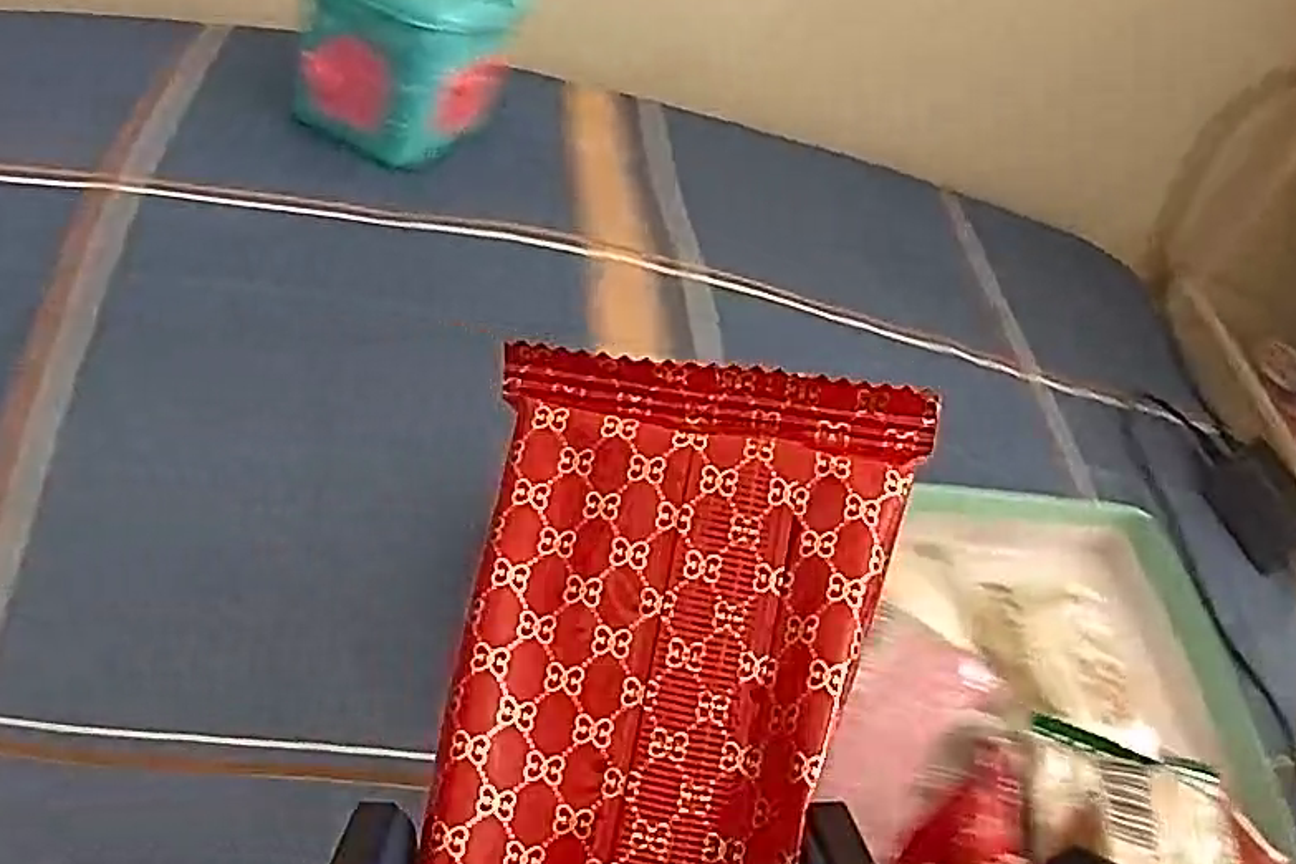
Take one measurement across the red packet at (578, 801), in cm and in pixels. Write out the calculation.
Actual size ≈ 4.1 cm
Edges: (435, 777), (800, 840)
Size in pixels = √((800 - 435)² + (840 - 777)²) = 370 px
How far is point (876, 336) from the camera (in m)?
0.452
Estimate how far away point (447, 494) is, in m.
0.322
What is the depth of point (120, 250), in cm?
33.3
